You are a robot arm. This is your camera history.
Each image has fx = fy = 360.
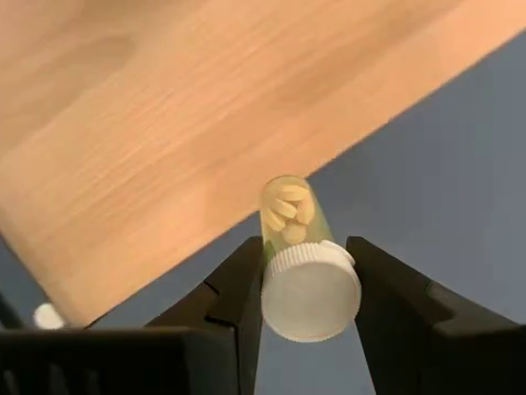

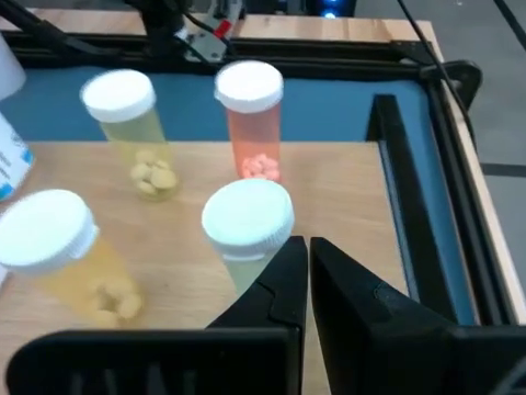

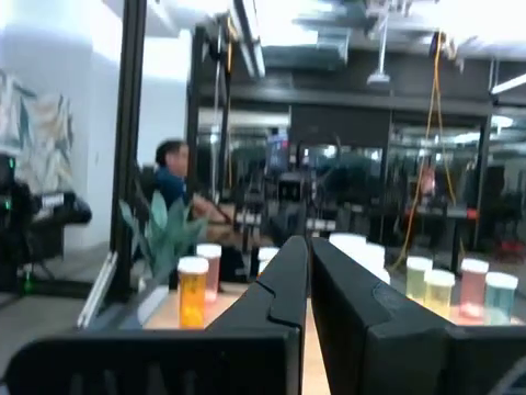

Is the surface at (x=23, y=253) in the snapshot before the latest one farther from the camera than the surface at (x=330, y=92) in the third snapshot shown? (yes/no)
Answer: no
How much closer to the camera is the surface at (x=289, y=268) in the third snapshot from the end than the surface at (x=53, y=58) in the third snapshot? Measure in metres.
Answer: 3.405 m
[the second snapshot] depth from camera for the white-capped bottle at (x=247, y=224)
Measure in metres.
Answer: ~0.102 m
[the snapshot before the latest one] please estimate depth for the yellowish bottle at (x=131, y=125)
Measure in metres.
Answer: ~0.148 m
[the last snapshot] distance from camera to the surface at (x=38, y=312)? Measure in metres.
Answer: ~2.900 m
